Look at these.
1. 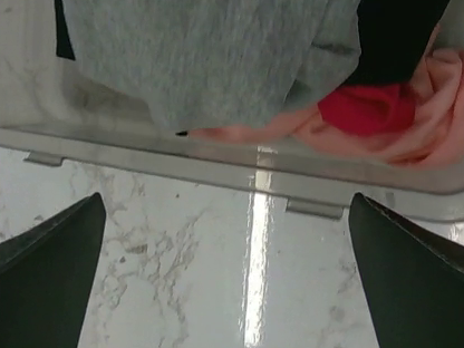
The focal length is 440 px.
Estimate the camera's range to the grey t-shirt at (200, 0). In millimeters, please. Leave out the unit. 204
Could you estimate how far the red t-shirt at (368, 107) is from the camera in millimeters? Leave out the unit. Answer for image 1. 266
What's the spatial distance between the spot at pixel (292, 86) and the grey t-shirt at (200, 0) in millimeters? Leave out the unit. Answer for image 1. 71
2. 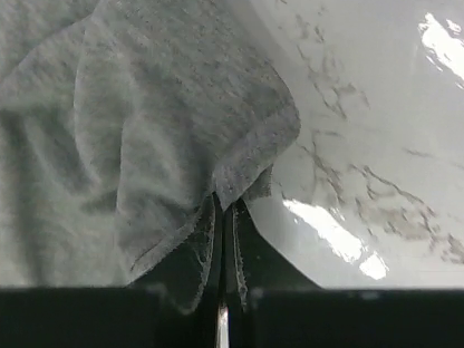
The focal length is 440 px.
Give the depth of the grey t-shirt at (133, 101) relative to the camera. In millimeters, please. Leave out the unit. 154
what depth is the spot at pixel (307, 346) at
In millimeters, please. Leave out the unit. 32
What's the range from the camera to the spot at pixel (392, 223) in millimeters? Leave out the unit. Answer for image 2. 153
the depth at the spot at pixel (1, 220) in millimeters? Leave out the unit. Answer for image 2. 192
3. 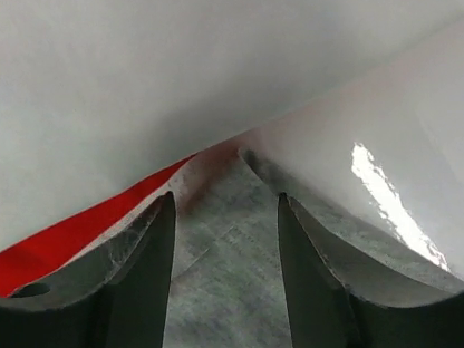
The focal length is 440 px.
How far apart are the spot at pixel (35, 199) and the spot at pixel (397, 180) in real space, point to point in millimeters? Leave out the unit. 120
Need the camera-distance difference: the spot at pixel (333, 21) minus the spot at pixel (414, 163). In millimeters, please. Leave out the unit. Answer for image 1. -64
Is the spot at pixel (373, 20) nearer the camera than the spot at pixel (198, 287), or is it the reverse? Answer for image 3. spot at pixel (373, 20)
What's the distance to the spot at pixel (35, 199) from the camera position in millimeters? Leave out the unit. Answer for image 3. 128
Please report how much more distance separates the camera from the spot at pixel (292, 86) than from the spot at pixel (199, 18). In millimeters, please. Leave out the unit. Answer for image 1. 33
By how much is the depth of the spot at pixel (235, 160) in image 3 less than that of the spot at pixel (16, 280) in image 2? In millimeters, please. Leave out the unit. 46
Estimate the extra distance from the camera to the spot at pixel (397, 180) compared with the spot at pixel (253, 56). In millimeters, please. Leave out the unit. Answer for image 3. 46
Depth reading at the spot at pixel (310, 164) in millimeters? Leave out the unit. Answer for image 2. 153
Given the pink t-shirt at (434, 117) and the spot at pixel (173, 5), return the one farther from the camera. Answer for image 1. pink t-shirt at (434, 117)
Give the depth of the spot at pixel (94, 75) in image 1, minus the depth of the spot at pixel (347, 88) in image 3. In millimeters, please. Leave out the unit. 118
